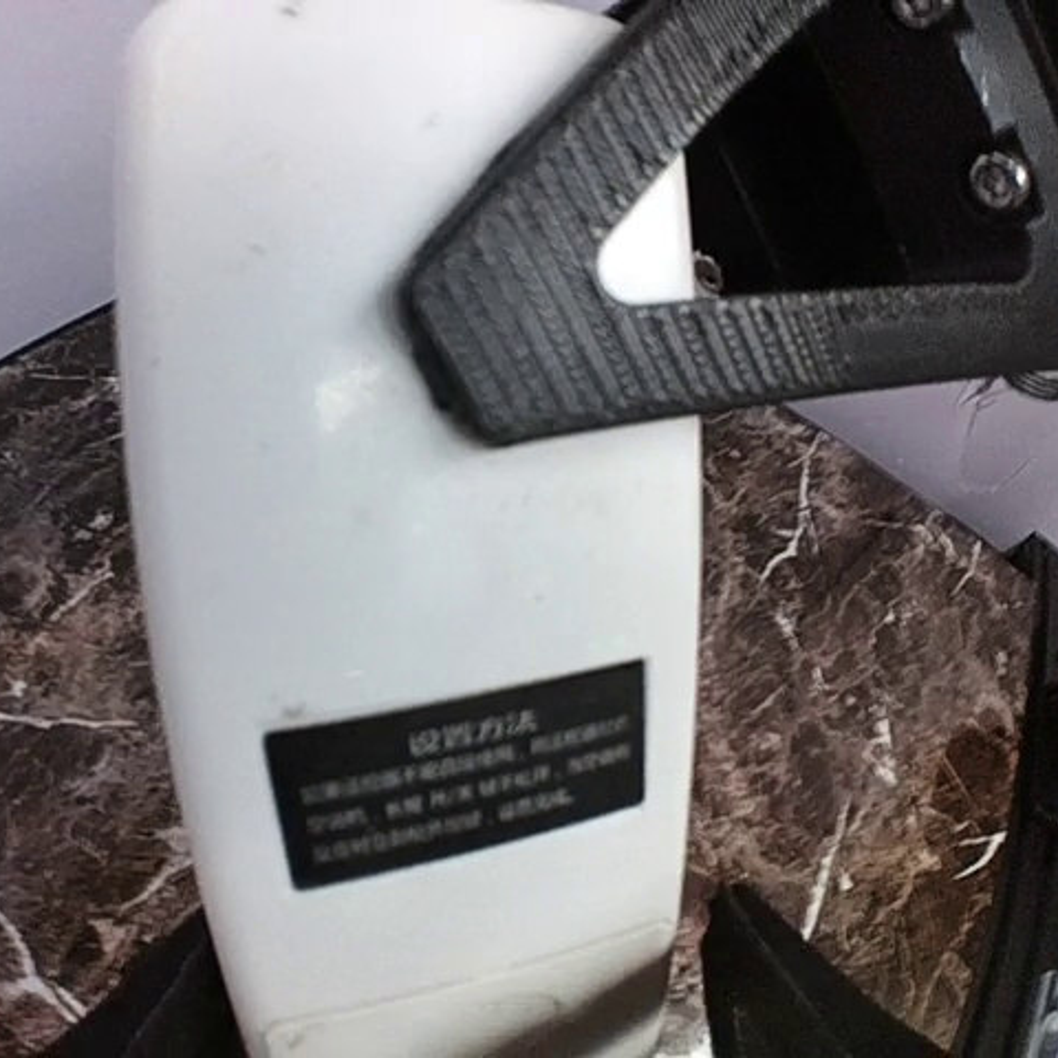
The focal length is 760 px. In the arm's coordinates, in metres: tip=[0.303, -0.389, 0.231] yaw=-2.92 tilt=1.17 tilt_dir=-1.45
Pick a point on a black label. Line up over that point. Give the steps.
Black label: pixel (406, 787)
Spot straight below the gripper: (482, 932)
Offset right in the image ≈ -0.017 m
Offset up in the image ≈ 0.004 m
Image right, in the arm's axes = (cos(yaw), sin(yaw)) = (cos(-2.92), sin(-2.92)) = (-0.976, -0.220)
Image up, in the arm's axes = (-sin(yaw), cos(yaw)) = (0.220, -0.976)
Move = offset right × image right + offset up × image up = -0.017 × (-0.976, -0.220) + 0.004 × (0.220, -0.976) = (0.017, 0.000) m
Goal = tip + move = (0.303, -0.389) + (0.017, 0.000) = (0.320, -0.389) m
Length of the move = √(0.017² + 0.000²) = 0.017 m
Already lined up (within 0.02 m)? 0.017 < 0.02, so yes
